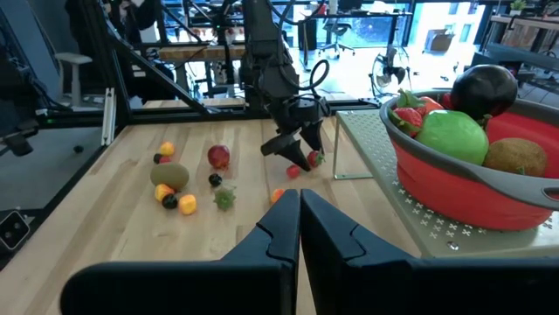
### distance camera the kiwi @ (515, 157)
~25.4 cm.

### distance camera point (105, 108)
~71.3 cm.

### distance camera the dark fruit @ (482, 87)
~27.2 cm.

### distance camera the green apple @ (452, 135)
~25.5 cm.

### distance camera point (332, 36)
~352.6 cm.

